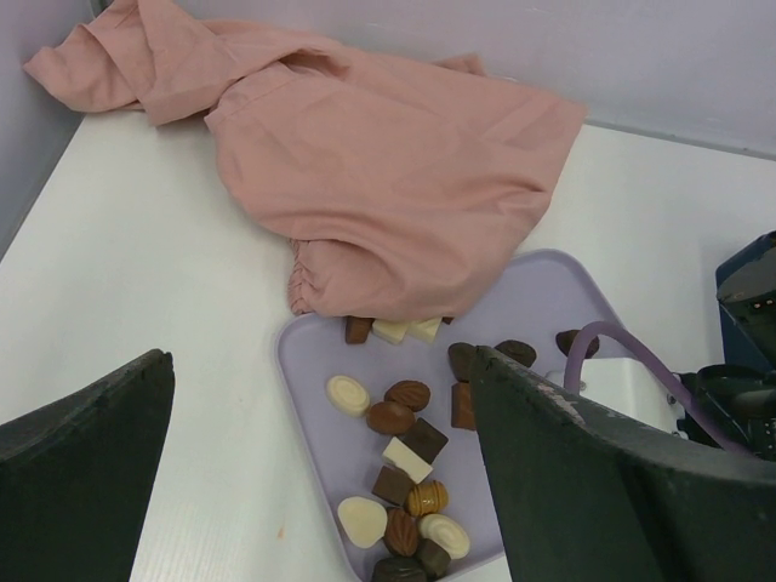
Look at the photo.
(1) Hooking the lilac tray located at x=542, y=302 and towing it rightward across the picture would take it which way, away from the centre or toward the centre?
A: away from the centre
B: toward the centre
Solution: A
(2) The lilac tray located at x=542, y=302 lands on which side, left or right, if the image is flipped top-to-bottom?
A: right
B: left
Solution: A
